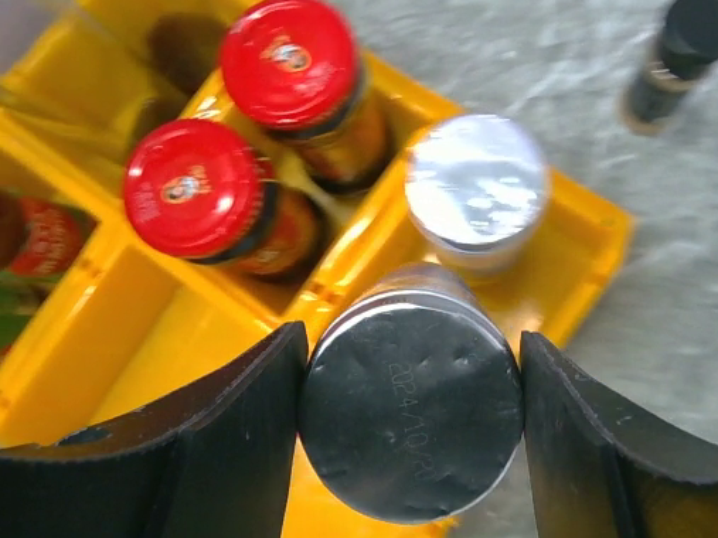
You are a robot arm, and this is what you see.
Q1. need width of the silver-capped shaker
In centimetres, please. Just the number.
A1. 5.5

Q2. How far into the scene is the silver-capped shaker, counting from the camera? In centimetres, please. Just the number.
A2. 13.1

